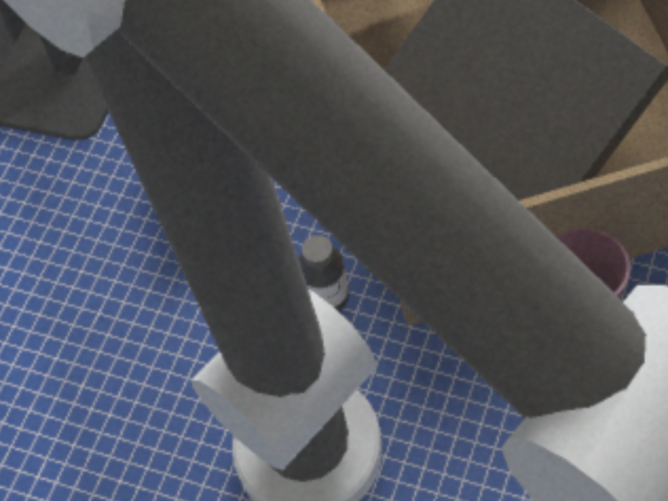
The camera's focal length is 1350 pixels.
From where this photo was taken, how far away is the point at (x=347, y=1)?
~1.62 m

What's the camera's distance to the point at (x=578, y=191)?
~1.27 m

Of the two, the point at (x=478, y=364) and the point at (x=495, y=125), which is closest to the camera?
the point at (x=478, y=364)

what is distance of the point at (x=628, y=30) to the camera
~1.56 m

